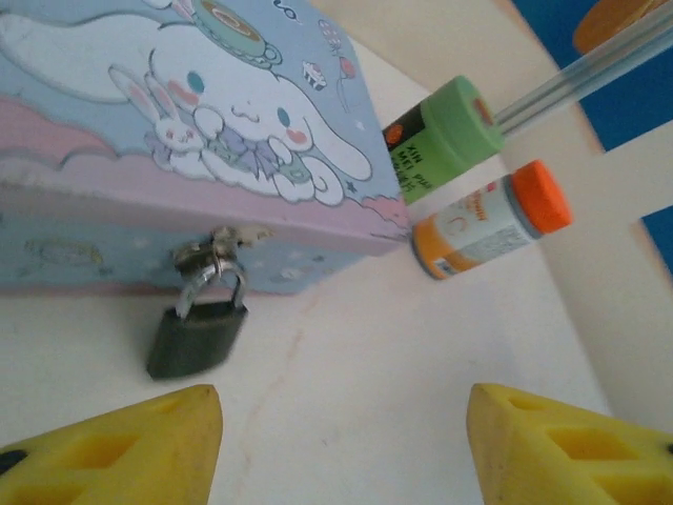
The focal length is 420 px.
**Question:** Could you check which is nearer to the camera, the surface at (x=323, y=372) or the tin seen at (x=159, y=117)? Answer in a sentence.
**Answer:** Of the surface at (x=323, y=372) and the tin seen at (x=159, y=117), the one in front from the camera's view is the tin seen at (x=159, y=117).

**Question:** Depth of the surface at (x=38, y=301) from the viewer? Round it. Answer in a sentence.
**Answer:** Seen from the camera, the surface at (x=38, y=301) lies at a depth of 0.14 m.

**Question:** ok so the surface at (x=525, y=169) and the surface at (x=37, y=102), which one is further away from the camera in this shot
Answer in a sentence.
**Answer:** As for the surface at (x=525, y=169) and the surface at (x=37, y=102), the farther away is the surface at (x=525, y=169).

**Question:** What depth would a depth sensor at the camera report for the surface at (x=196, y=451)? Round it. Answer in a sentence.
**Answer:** The surface at (x=196, y=451) is at a depth of 0.08 m.

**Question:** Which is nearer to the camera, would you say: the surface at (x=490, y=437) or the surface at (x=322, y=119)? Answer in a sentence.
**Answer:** The surface at (x=490, y=437) and the surface at (x=322, y=119) differ in depth, and the closer of them is the surface at (x=490, y=437).

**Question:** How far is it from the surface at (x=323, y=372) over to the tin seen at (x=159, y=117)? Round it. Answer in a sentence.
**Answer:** The real-world distance between the surface at (x=323, y=372) and the tin seen at (x=159, y=117) is approximately 0.15 m.

